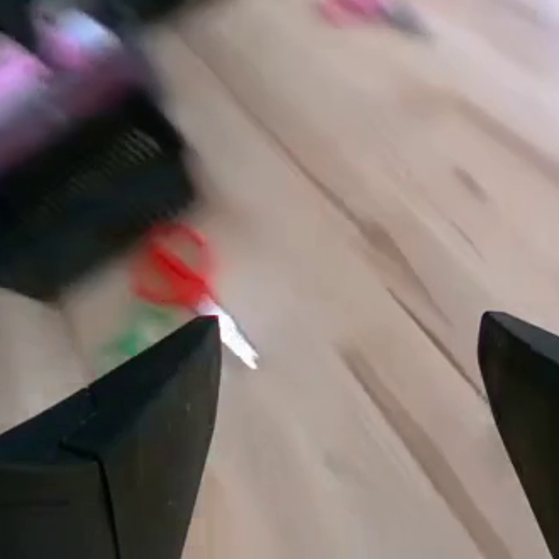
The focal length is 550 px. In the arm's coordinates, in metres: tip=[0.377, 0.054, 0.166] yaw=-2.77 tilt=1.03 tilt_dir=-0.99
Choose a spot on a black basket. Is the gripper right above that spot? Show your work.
Black basket: at (63, 212)
Spot straight below the gripper: (467, 514)
Error right in the image ≈ -0.272 m
Error up in the image ≈ 0.230 m
Image right, in the arm's axes = (cos(yaw), sin(yaw)) = (cos(-2.77), sin(-2.77)) = (-0.932, -0.363)
Image up, in the arm's axes = (-sin(yaw), cos(yaw)) = (0.363, -0.932)
Move = error right * image right + error up * image up = -0.272 * (-0.932, -0.363) + 0.230 * (0.363, -0.932) = (0.337, -0.116) m
New position = tip + move = (0.377, 0.054) + (0.337, -0.116) = (0.714, -0.062) m
Length of the move = sqrt(0.337^2 + (-0.116)^2) = 0.356 m
Lined up (within 0.02 m)? 0.356 >= 0.02, so no
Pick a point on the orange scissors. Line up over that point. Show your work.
Orange scissors: at (171, 273)
Spot straight below the gripper: (467, 514)
Error right in the image ≈ -0.165 m
Error up in the image ≈ 0.153 m
Image right, in the arm's axes = (cos(yaw), sin(yaw)) = (cos(-2.77), sin(-2.77)) = (-0.932, -0.363)
Image up, in the arm's axes = (-sin(yaw), cos(yaw)) = (0.363, -0.932)
Move = error right * image right + error up * image up = -0.165 * (-0.932, -0.363) + 0.153 * (0.363, -0.932) = (0.209, -0.083) m
New position = tip + move = (0.377, 0.054) + (0.209, -0.083) = (0.586, -0.029) m
Length of the move = sqrt(0.209^2 + (-0.083)^2) = 0.225 m
Lined up to begin with (within 0.02 m)? 0.225 >= 0.02, so no
